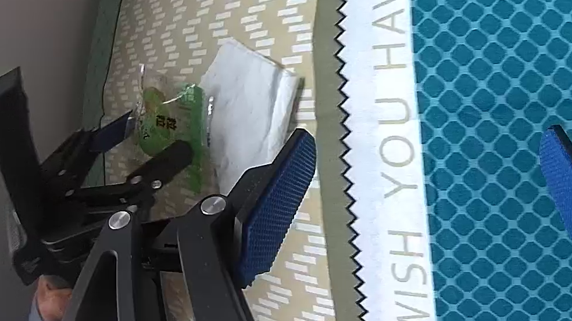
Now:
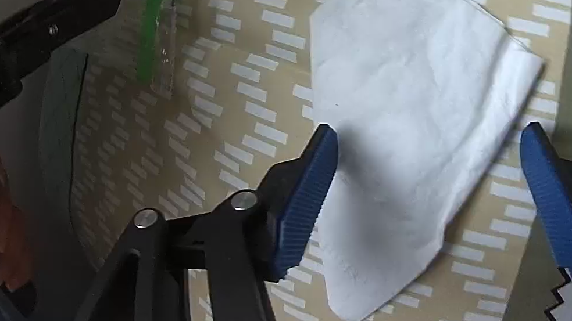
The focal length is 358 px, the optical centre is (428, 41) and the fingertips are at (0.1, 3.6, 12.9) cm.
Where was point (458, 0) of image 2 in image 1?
[254, 58]
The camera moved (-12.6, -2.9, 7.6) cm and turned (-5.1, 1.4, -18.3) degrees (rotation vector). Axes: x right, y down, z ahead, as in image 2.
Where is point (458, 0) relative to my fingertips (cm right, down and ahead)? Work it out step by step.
Match in image 1: (254, 58)
Lens distortion: too large to triangulate
Depth by eye ~ 13.9 cm
Right of the camera = (x - centre x) * depth / focal length = (458 - 428) * 13.9 / 358 = 1.2 cm
Down from the camera = (y - centre y) * depth / focal length = (0 - 41) * 13.9 / 358 = -1.6 cm
Offset = (right, down, depth) - fingertips = (1.2, -1.6, 13.9) - (0.1, 3.6, 12.9) = (1.1, -5.2, 1.0) cm
Is that point where the fingertips would close? no
